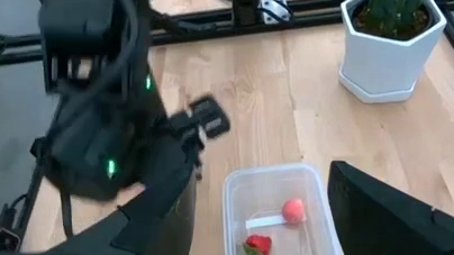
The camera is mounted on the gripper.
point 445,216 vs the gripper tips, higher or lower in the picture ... lower
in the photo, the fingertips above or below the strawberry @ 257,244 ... above
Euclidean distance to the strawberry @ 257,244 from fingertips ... 36.9 centimeters
